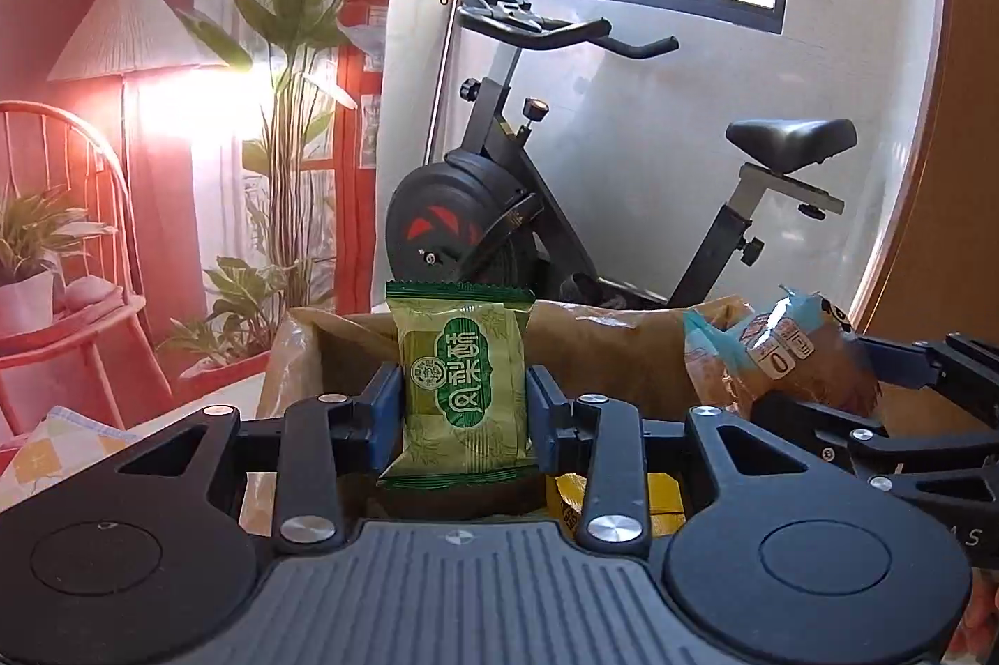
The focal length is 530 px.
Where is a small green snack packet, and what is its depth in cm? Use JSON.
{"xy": [461, 346], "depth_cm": 14.2}
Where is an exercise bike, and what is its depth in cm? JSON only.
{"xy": [480, 213], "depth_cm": 120.4}
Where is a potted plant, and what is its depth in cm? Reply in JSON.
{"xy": [232, 342], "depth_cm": 89.9}
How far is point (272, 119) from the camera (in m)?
0.81
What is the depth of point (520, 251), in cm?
118.8
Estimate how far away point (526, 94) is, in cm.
139.7
